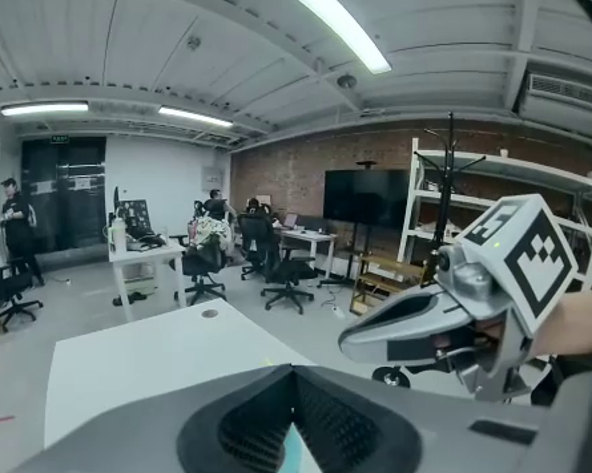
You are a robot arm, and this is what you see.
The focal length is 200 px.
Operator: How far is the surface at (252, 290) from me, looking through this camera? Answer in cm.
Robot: 255.9cm
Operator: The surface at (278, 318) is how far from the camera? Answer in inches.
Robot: 77.2in
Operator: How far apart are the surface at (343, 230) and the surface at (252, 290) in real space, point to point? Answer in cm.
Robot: 163.9cm
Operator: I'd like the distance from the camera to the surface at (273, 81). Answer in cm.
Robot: 260.1cm
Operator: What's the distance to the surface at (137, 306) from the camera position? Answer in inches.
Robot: 74.9in
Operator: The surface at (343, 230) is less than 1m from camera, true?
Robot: No
